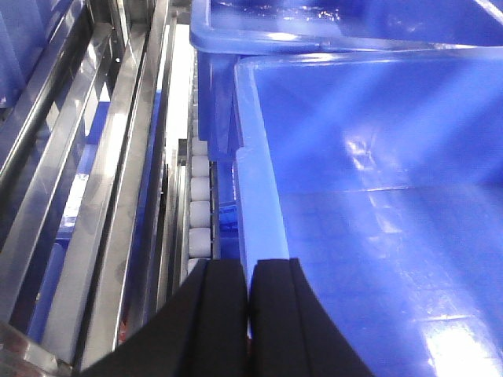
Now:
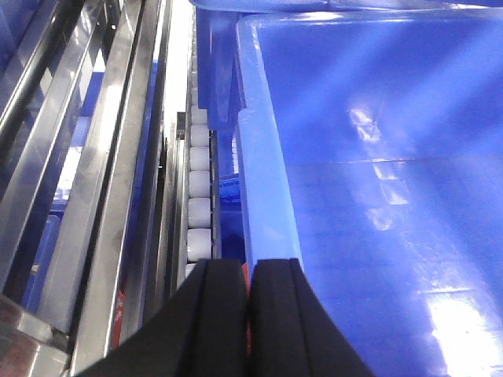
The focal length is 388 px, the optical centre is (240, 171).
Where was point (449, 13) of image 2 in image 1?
[434, 53]
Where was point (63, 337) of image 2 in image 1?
[67, 368]
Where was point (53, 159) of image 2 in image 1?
[59, 189]
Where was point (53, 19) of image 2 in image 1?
[61, 55]
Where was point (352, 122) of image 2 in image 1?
[346, 152]
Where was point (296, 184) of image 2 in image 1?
[293, 213]
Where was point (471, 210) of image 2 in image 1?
[464, 239]
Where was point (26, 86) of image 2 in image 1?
[34, 120]
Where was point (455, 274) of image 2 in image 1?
[449, 302]
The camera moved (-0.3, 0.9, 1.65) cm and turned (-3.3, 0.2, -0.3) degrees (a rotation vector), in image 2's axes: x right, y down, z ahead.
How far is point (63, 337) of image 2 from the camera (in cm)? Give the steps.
Match in image 1: (67, 368)
Lens distortion: small
Without the rotation = (67, 368) rotated by (3.3, -0.2, 0.3) degrees = (69, 340)
Disparity in x = 69 - 63 = 6 px, too small to triangulate
Depth: about 29.3 cm
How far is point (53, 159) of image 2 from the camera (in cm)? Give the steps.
Match in image 1: (59, 189)
Lens distortion: small
Without the rotation = (59, 189) rotated by (3.3, -0.2, 0.3) degrees = (57, 166)
Disparity in y = 166 - 159 = 7 px, too small to triangulate
Depth: about 41.1 cm
